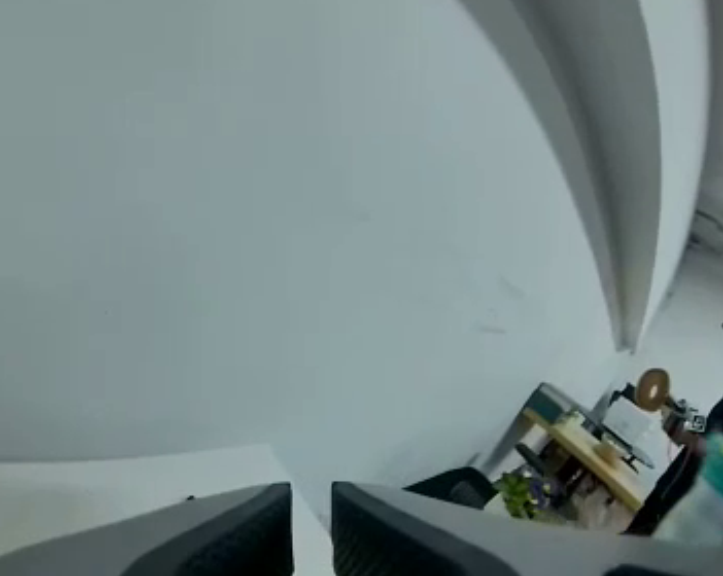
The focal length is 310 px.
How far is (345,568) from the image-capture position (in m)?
0.082

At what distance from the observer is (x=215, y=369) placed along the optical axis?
31.9cm

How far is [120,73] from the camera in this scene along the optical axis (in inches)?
6.87

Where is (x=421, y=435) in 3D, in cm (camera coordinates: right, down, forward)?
(15.5, 35.9, 71.6)

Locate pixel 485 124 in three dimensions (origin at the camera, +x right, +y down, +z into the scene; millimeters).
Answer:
(179, -236, 424)

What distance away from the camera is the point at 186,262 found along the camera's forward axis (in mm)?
261

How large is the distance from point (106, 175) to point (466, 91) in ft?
1.374

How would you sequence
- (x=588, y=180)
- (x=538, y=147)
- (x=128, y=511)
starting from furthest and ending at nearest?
(x=588, y=180) > (x=538, y=147) > (x=128, y=511)

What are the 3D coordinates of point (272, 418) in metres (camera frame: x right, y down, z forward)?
(-0.124, 0.186, 0.405)

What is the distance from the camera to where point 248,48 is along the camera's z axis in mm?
225

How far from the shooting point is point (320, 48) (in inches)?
10.26

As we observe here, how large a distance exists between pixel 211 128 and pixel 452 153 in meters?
0.302

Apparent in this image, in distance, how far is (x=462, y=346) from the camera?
63.3 cm

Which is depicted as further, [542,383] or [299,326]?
[542,383]

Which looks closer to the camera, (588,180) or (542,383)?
(588,180)

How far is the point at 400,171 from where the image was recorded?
370mm

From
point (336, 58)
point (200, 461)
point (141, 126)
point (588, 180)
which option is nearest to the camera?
point (141, 126)

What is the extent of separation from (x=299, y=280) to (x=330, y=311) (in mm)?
66

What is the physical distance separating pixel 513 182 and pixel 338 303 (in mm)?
376

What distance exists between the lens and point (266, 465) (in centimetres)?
27.8

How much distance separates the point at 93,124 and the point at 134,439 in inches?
13.19

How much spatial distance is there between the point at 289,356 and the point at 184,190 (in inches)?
9.06

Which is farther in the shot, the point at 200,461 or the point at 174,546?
the point at 200,461
